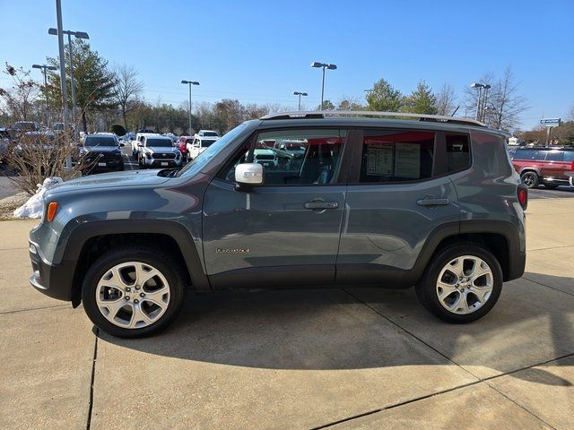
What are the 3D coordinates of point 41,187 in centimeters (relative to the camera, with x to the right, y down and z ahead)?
(-524, -58, 907)

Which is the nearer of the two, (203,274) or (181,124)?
(203,274)

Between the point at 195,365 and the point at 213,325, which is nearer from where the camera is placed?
the point at 195,365

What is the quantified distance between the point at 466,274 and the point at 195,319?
2.39m

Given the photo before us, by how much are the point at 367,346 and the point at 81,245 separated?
2.28 metres

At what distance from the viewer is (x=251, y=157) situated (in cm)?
338

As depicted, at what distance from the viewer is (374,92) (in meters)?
36.6

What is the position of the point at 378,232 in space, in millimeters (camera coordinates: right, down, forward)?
(732, 141, 3414)

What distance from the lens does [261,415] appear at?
2.48 m

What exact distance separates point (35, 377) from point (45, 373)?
6 cm

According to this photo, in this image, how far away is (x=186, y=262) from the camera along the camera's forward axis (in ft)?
10.7

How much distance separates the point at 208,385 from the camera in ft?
9.03

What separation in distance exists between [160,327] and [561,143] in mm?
56830

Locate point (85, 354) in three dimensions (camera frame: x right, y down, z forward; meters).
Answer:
(-1.46, 1.01, 3.08)

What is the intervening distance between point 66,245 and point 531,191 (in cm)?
1804

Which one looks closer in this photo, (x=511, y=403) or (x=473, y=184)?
(x=511, y=403)

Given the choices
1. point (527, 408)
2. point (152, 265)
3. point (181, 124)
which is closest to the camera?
point (527, 408)

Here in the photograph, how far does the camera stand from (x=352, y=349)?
324 cm

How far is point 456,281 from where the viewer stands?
367 cm

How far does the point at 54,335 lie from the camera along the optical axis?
3.35 meters

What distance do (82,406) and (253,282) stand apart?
140 cm

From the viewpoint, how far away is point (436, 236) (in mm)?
3510

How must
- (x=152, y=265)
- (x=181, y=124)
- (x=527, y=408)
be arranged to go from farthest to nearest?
(x=181, y=124), (x=152, y=265), (x=527, y=408)
